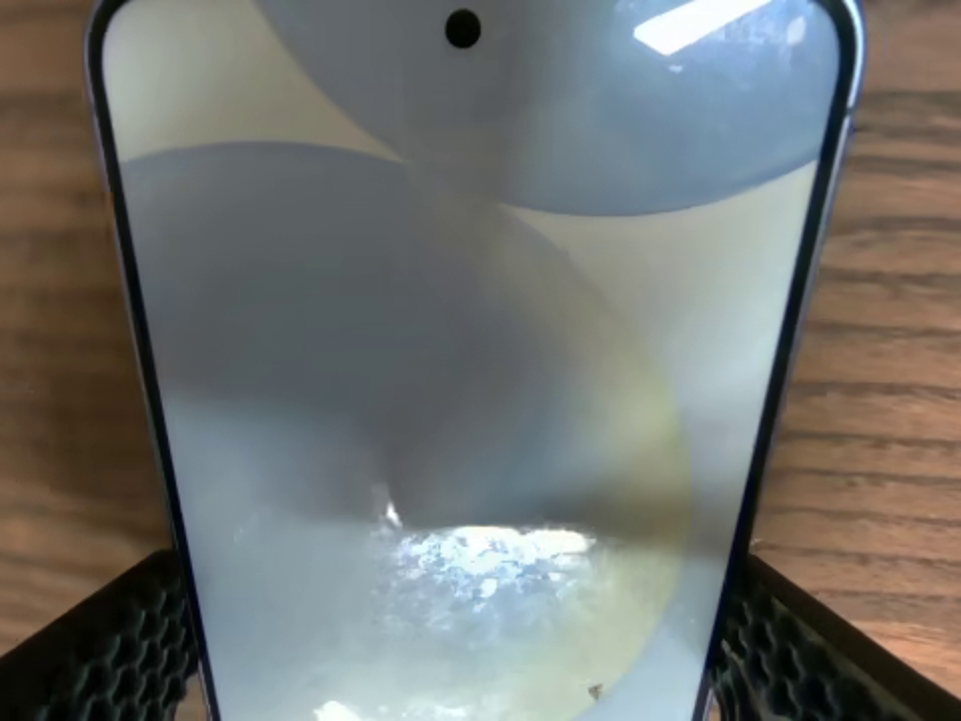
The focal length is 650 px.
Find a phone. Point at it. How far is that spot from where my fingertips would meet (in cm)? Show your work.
Where the fingertips would meet: at (429, 592), depth: about 9.5 cm
Phone: at (471, 201), depth: about 6.7 cm
Forward = object depth - fingertip depth = 6.7 - 9.5 = -2.8 cm
Right of the fingertips: about 0.5 cm
Down from the fingertips: about -5.0 cm
Straight-line distance = sqrt(forward^2 + right^2 + down^2) = sqrt((-2.8)^2 + 0.5^2 + (-5.0)^2) = 5.8 cm
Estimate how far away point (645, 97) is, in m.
0.06
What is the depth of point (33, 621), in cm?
10.6
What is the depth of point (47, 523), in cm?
9.8
